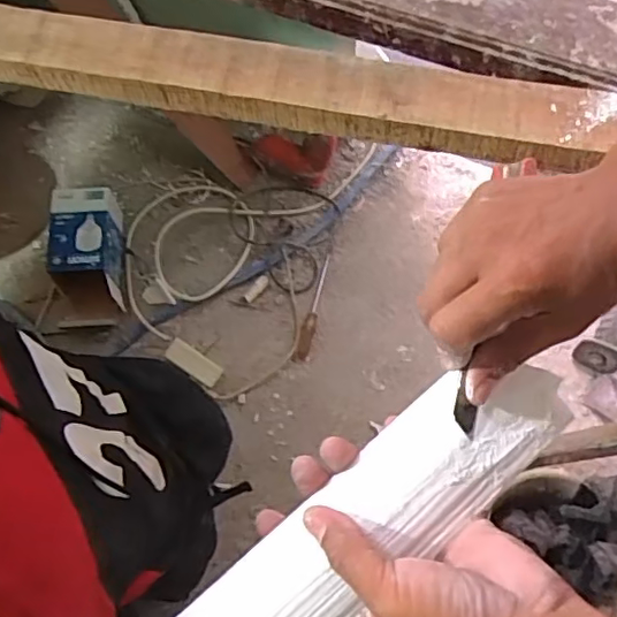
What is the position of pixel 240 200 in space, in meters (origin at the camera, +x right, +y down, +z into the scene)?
(-0.142, -0.223, 1.390)

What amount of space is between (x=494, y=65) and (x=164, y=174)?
940 millimetres

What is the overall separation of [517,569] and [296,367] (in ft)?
3.088

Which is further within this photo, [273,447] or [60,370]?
[273,447]

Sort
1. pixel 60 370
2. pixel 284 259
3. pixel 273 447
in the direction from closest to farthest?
pixel 60 370 < pixel 273 447 < pixel 284 259

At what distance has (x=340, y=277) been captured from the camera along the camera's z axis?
133.2 centimetres

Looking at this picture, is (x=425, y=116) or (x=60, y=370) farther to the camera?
(x=60, y=370)

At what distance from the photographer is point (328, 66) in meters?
0.517

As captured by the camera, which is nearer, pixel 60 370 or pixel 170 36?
pixel 170 36

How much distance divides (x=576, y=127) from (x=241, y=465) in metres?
0.884

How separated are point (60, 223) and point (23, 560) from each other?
882 millimetres

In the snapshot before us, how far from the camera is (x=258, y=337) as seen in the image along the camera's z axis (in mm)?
1280

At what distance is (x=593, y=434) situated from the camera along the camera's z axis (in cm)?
101.7

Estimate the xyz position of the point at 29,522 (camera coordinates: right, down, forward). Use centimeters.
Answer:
(-20.7, 15.9, 49.9)

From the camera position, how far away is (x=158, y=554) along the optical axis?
74.6 centimetres

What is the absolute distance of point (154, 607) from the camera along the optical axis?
32.32 inches

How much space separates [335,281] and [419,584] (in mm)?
1026

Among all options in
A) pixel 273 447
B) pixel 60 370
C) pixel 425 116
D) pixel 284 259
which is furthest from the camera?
pixel 284 259

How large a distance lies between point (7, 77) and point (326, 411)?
0.832 metres

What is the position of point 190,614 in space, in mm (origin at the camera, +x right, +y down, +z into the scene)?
(-63, 164, 359)

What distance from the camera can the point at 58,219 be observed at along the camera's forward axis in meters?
1.256

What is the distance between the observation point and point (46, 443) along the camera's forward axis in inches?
21.70

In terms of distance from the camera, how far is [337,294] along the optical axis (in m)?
1.317
